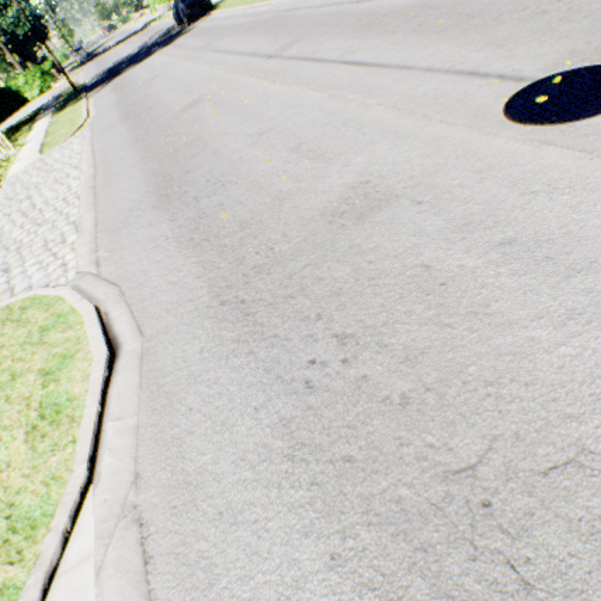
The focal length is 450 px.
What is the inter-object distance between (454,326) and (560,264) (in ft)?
2.65

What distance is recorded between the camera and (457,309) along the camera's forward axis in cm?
324

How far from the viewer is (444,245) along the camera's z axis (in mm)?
3742

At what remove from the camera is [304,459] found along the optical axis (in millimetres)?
2847

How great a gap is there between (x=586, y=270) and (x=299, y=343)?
6.36 ft

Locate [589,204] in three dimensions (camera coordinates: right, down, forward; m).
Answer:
(2.05, -0.71, 3.48)

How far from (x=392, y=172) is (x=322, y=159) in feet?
3.88

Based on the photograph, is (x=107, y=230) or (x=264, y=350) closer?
(x=264, y=350)

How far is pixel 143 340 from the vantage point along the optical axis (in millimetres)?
4426

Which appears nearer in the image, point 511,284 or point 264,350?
point 511,284

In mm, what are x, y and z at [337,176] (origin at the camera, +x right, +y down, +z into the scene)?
(410, -1458, 5233)

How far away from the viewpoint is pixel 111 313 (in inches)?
197

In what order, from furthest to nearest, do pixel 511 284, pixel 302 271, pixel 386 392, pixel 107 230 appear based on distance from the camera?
1. pixel 107 230
2. pixel 302 271
3. pixel 511 284
4. pixel 386 392

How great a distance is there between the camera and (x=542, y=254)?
10.8 feet

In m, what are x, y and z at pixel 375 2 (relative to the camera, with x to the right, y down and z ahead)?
(1.75, -7.10, 10.51)

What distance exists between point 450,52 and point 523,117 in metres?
2.56

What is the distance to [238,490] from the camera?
285 centimetres

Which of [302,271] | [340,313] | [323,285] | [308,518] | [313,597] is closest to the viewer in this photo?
[313,597]

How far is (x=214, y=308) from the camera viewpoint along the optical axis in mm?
4332

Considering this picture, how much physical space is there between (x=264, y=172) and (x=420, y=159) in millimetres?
2191

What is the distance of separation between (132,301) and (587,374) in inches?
167

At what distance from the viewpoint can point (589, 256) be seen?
10.4ft

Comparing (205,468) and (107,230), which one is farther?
(107,230)
